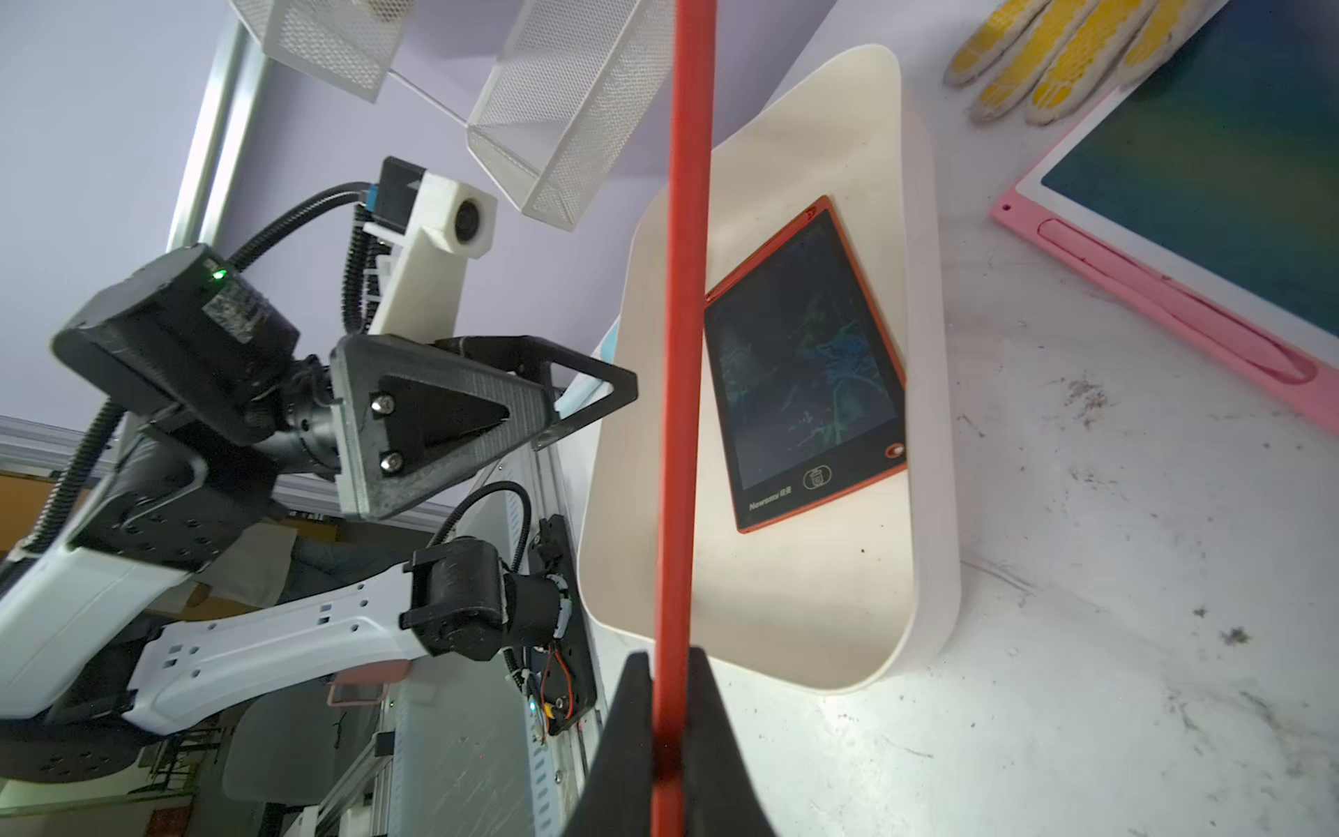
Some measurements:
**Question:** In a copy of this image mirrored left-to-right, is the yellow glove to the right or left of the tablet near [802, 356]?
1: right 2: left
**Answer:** 2

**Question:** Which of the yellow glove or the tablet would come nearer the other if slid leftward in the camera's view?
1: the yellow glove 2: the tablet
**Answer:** 1

